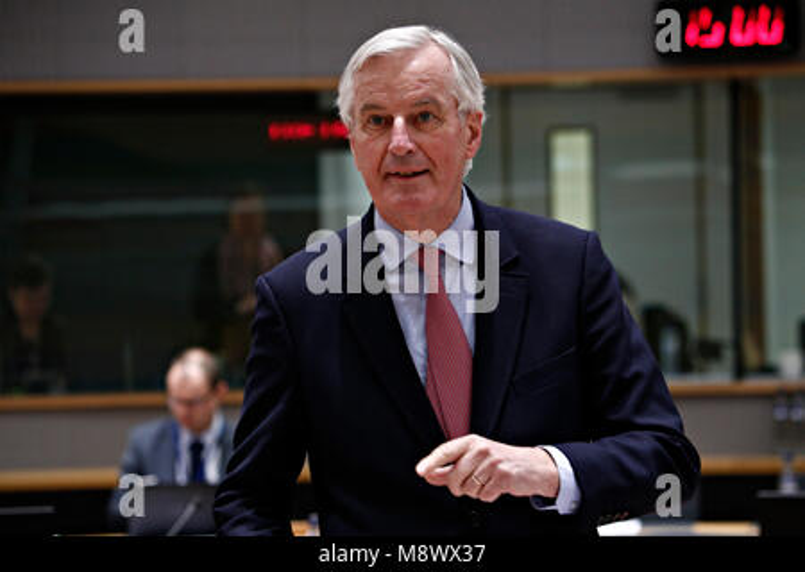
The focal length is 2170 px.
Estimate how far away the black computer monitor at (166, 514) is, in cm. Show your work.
Opposite edges: (128, 520), (213, 520)
Actual size: about 22.2 cm
Apparent size = 213 - 128 = 85 px
Depth = focal length * actual size / apparent size = 2170 * 22.2 / 85 = 566.8 cm
